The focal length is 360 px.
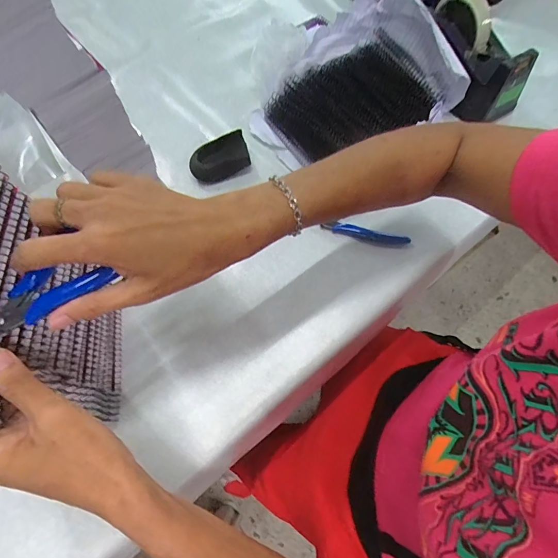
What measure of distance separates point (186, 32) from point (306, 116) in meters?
0.358

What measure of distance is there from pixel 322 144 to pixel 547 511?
45.9 centimetres

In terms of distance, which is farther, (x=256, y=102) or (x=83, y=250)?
(x=256, y=102)

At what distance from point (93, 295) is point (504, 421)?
1.060 feet

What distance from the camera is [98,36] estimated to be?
702 mm

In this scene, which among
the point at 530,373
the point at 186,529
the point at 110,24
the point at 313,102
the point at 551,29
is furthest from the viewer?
the point at 110,24

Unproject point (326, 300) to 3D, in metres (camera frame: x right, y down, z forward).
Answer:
(0.057, 0.026, 0.426)

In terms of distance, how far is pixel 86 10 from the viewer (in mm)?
745

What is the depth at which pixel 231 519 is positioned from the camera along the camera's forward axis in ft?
3.344

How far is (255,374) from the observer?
1.281ft

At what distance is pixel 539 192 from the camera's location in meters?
0.249

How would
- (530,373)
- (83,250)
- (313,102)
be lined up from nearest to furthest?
(83,250), (530,373), (313,102)

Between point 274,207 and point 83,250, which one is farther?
point 274,207

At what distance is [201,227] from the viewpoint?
0.792 feet

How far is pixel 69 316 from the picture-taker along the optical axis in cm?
23.6

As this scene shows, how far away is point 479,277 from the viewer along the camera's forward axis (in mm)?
1302

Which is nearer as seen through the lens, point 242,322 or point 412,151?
point 412,151

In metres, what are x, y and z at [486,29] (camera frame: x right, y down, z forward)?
(0.283, -0.341, 0.485)

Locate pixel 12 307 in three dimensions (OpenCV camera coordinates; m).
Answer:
(-0.177, 0.019, 0.235)

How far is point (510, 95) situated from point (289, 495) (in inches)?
25.87

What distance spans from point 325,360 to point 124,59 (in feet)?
2.164

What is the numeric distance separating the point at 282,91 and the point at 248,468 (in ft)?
2.018

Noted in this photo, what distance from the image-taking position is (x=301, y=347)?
0.400 meters
